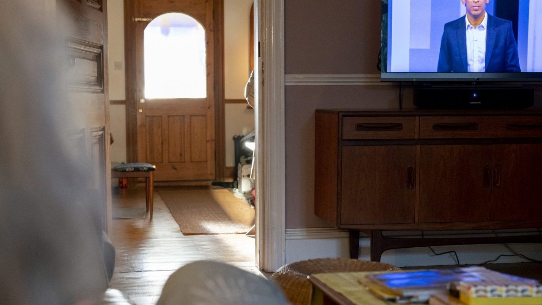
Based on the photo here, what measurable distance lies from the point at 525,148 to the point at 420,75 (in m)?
0.67

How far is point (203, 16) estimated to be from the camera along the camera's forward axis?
8310 mm

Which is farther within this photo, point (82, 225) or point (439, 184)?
point (439, 184)

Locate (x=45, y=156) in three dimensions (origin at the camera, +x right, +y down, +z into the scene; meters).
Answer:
(-0.14, 0.00, 0.45)

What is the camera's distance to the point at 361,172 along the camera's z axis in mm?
3637

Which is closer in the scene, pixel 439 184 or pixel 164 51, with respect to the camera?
pixel 439 184

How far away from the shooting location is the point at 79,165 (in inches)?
19.5

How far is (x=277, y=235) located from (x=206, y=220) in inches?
71.5

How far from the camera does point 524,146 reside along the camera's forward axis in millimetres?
3754

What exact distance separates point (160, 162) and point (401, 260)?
4.57m

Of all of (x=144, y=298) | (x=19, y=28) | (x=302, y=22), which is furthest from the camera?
(x=302, y=22)

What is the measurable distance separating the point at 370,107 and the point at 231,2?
454 cm

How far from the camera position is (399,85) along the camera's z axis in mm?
4115

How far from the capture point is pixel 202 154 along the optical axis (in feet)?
27.4

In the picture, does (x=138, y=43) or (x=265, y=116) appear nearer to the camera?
(x=265, y=116)

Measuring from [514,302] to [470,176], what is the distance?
79.9 inches

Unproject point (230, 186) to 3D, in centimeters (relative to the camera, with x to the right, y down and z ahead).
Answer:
(-45, 37, 800)

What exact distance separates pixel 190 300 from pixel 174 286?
0.17ft

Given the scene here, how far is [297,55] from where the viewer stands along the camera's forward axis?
4062 millimetres

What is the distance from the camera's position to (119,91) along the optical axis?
26.4ft

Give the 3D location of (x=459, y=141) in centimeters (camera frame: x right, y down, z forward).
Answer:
(97, -6, 371)

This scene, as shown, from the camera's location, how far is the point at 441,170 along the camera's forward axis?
3.69m

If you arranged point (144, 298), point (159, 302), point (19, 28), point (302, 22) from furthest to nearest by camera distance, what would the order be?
point (302, 22), point (144, 298), point (159, 302), point (19, 28)
